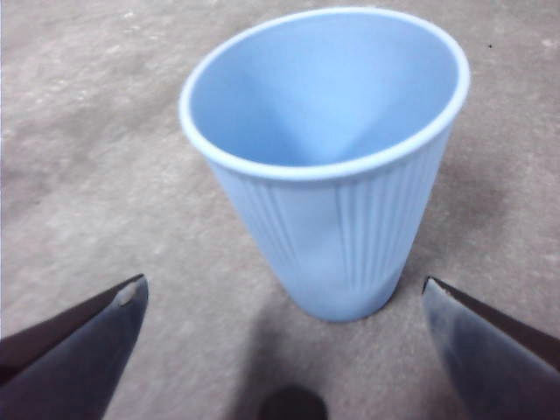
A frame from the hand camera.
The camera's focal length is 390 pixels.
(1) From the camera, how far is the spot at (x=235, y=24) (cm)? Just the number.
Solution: 39.8
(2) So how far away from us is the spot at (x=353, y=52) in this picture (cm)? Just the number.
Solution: 14.3
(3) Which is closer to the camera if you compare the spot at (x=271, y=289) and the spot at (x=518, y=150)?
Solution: spot at (x=271, y=289)
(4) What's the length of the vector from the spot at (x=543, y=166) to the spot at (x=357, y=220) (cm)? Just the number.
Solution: 16.6
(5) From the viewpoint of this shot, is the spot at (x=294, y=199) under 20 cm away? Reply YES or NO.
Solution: YES.
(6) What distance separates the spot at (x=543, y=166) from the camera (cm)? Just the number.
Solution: 21.6
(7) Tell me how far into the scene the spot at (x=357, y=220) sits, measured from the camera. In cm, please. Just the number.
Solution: 10.6
